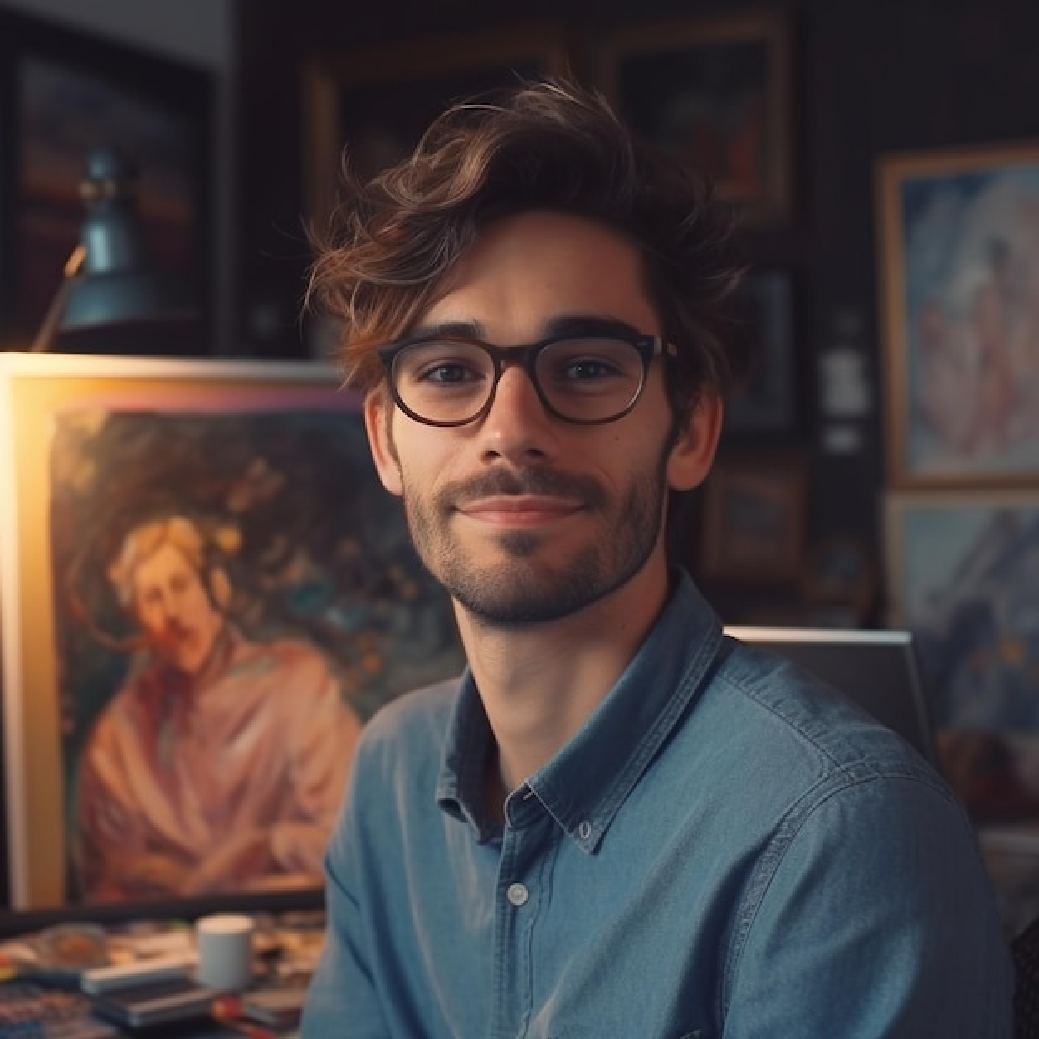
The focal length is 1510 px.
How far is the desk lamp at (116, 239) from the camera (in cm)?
227.0
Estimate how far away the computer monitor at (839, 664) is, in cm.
169.2
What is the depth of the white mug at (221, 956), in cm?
185.4
